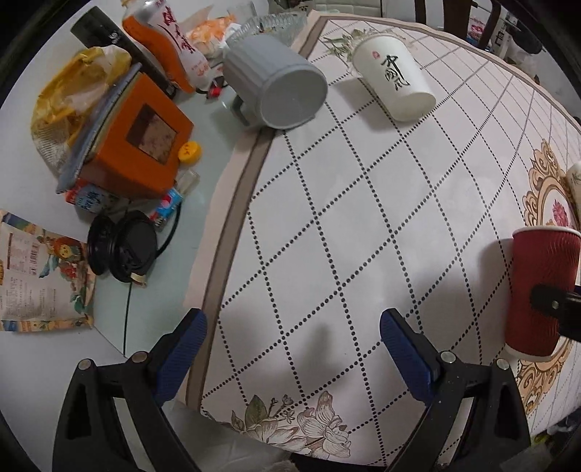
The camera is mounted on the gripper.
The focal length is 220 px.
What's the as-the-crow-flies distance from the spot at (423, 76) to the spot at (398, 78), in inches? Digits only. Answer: 4.7
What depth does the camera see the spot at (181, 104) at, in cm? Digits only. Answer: 27.2
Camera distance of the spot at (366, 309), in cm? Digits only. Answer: 16.6
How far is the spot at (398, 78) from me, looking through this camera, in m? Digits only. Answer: 0.142
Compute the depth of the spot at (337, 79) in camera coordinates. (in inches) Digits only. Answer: 8.4
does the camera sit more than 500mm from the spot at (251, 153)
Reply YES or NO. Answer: NO
